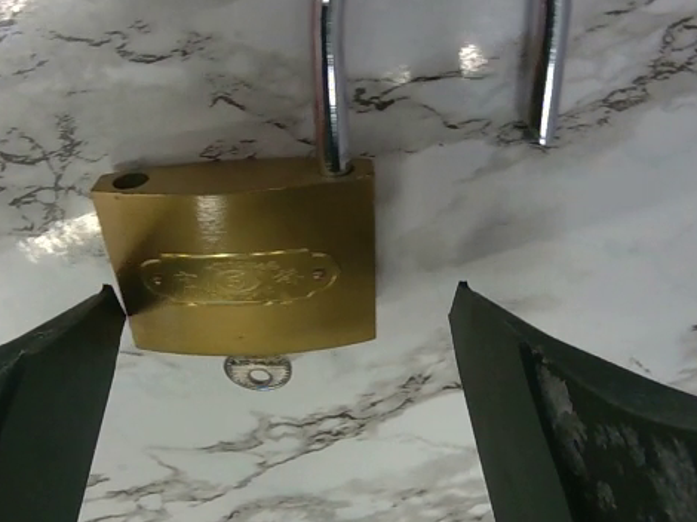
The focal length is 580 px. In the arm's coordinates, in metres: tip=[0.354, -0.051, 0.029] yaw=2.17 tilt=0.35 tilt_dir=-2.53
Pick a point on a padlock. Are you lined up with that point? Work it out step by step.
Padlock: pixel (242, 258)
Going straight down, the gripper lands at: (284, 305)
Error right in the picture ≈ -0.009 m
Error up in the picture ≈ 0.015 m
Picture right, in the arm's axes = (cos(yaw), sin(yaw)) = (cos(2.17), sin(2.17)) = (-0.564, 0.826)
Picture up, in the arm's axes = (-sin(yaw), cos(yaw)) = (-0.826, -0.564)
Move = error right × picture right + error up × picture up = -0.009 × (-0.564, 0.826) + 0.015 × (-0.826, -0.564) = (-0.007, -0.016) m
Goal = tip + move = (0.354, -0.051) + (-0.007, -0.016) = (0.347, -0.067) m
Distance to move = √((-0.007)² + (-0.016)²) = 0.017 m
Lined up (within 0.02 m)? 0.017 < 0.02, so yes
